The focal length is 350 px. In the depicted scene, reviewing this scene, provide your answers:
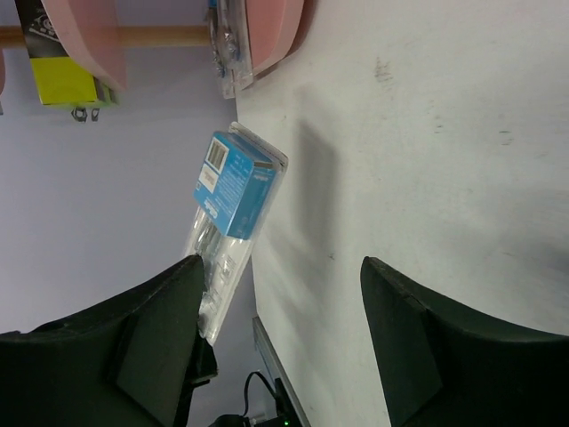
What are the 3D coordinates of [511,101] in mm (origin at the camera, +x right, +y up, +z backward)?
(88, 42, -133)

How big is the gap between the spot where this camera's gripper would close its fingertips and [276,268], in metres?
0.395

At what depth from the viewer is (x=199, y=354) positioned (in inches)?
14.22

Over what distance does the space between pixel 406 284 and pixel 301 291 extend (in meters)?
0.337

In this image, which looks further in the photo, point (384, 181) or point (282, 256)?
point (282, 256)

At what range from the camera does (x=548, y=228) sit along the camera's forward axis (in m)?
0.127

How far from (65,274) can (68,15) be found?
1.889 feet

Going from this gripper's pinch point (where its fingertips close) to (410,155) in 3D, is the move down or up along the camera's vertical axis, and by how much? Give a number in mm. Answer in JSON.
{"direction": "up", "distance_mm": 51}

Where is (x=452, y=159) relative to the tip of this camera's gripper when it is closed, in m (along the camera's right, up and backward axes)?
(0.084, 0.044, -0.017)

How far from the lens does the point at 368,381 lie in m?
0.288

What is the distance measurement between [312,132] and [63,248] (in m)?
0.574

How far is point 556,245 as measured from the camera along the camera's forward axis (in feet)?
0.410

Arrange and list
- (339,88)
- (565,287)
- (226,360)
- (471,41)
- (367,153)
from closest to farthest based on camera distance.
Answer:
(565,287) < (471,41) < (367,153) < (339,88) < (226,360)

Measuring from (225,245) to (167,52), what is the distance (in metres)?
0.484

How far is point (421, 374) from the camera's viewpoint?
0.265 ft

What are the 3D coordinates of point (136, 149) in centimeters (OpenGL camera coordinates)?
(-27.7, 12.0, -66.0)

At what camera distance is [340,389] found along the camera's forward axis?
0.352m

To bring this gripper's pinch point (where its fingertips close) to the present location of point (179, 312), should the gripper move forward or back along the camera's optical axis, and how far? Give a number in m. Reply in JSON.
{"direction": "back", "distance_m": 0.035}

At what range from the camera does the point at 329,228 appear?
321 mm

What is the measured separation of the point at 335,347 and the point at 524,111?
28.2 centimetres

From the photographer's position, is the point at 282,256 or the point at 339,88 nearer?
the point at 339,88

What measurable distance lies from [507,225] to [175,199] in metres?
0.641

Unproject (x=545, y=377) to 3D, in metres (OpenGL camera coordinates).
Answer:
(0.036, -0.022, -0.047)

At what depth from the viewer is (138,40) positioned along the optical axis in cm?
53.5

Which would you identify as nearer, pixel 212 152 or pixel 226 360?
pixel 212 152

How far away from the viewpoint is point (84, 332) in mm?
65

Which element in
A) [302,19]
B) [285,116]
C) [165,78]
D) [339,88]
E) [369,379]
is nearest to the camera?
[339,88]
